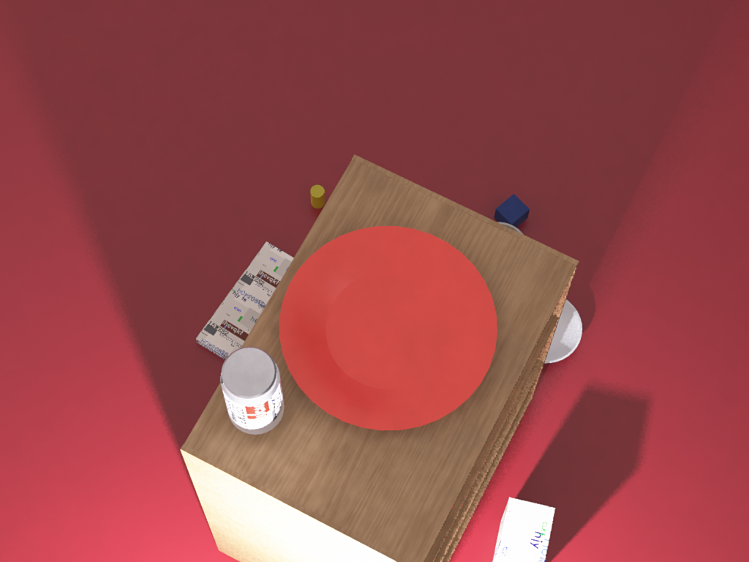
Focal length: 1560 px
camera distance the surface at (268, 283) minus the jar near (252, 390):
0.7 m
true distance the box near (524, 532) to the jar near (252, 390):
0.6 m
the block near (512, 211) camera distance:
2.4 m
